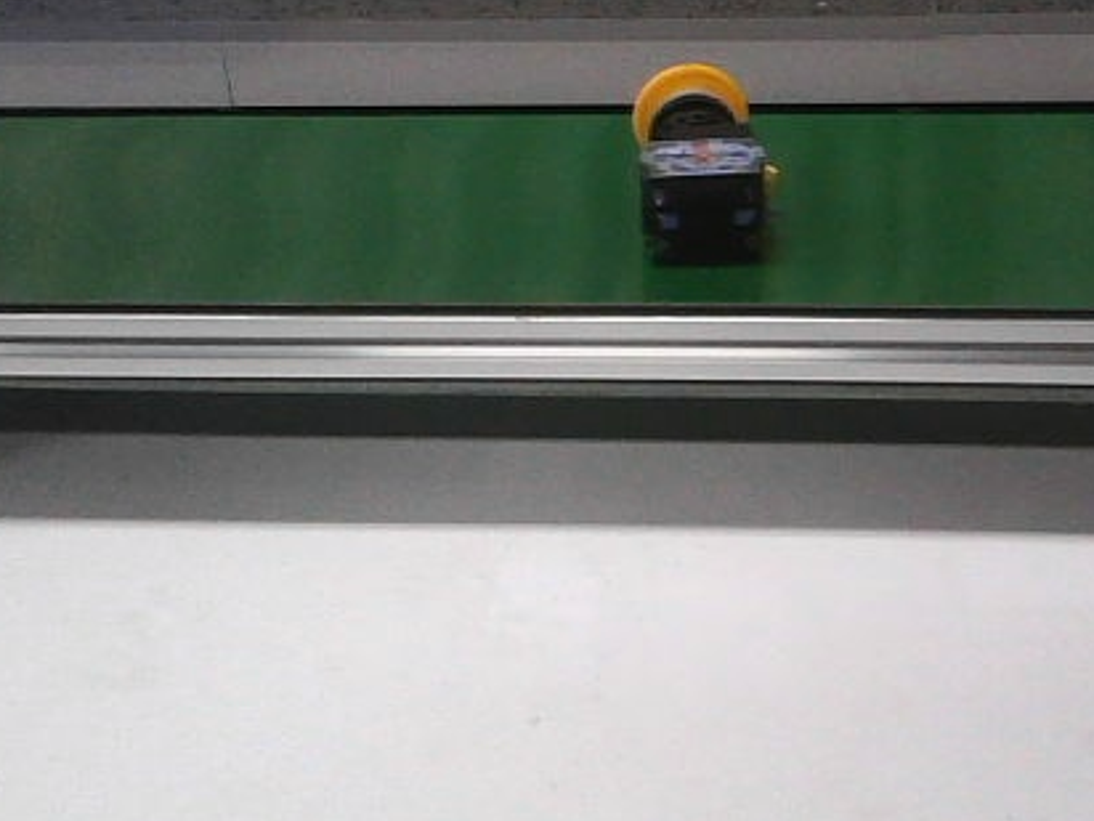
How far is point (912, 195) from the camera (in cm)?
42.3
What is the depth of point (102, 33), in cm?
69.8
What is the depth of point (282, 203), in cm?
42.4
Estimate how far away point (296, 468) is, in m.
0.407
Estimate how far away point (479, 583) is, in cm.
35.8
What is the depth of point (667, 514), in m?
0.384
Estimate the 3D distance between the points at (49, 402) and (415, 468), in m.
0.139
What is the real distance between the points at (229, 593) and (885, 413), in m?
0.206
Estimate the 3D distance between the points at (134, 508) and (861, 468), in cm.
21.9
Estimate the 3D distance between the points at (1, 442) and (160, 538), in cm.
8.6
